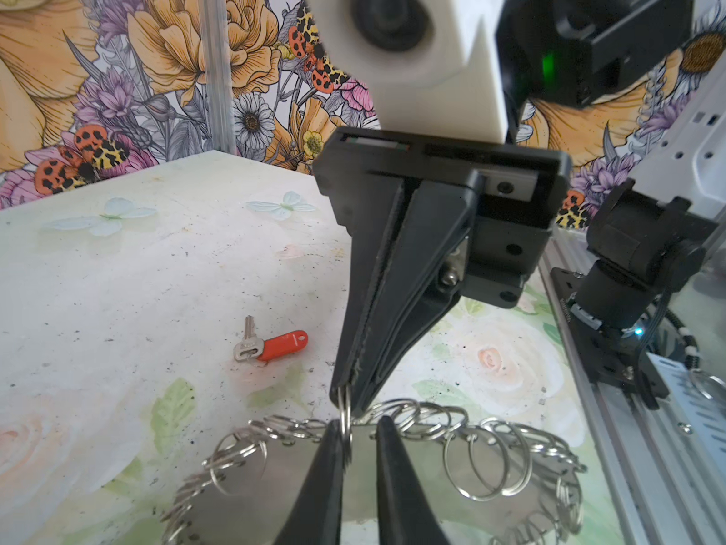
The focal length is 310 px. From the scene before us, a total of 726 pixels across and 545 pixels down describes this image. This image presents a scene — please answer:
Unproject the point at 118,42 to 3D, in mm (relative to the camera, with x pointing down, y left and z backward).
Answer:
(-362, 410, -499)

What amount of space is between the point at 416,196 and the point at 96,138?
2.121 ft

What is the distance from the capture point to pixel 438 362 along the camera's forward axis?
0.297 m

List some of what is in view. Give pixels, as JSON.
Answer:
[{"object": "keyring", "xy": [262, 496]}]

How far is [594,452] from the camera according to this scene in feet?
0.817

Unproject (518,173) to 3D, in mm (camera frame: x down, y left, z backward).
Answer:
(-35, -58, -113)

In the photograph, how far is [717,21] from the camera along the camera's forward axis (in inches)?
17.33

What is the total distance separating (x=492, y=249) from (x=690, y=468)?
0.918 ft

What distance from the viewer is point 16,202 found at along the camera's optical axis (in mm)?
437

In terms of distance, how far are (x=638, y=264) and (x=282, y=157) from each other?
707mm

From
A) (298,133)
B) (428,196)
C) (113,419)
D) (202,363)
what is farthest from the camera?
(298,133)

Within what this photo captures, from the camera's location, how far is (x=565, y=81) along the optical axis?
16.1cm

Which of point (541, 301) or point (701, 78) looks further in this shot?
point (701, 78)

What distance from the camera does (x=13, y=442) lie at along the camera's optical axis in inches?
7.71

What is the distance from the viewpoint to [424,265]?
104 millimetres

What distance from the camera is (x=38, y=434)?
20.1cm

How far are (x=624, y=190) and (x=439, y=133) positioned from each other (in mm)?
292

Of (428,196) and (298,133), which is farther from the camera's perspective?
(298,133)
